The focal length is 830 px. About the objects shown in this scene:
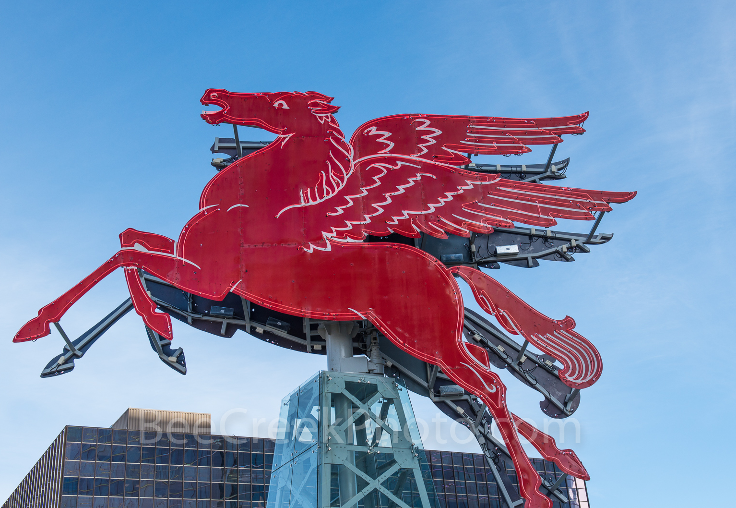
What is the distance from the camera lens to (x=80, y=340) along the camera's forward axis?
2010cm

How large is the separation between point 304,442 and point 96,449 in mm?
38861

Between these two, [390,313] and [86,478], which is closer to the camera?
[390,313]

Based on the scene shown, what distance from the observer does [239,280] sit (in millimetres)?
20256

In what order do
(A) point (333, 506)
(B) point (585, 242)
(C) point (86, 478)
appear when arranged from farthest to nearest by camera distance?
(C) point (86, 478) → (B) point (585, 242) → (A) point (333, 506)

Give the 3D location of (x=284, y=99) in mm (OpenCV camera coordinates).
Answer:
(-2215, -4118, 22169)

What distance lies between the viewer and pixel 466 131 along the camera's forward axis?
22.9m

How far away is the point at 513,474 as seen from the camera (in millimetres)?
59298

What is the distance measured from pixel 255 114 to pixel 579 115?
8922mm

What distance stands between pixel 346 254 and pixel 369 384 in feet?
10.8

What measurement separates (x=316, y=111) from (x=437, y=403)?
8343 mm

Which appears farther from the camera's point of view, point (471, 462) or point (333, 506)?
point (471, 462)

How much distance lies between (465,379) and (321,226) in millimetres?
5225

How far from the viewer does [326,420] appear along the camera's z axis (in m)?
19.7

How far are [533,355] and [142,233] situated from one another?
34.0 ft

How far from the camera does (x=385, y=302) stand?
2047 centimetres

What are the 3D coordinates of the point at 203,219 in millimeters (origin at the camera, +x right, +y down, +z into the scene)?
(-4096, -867, 20755)

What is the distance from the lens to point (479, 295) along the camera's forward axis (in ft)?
69.1

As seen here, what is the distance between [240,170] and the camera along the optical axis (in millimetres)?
21430

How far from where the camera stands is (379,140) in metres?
22.4

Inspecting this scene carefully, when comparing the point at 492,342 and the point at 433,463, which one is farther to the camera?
the point at 433,463

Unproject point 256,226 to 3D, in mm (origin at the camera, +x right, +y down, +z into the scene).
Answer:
(-2810, -683, 20977)

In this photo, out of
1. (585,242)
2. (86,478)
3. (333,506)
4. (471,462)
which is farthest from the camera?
(471,462)
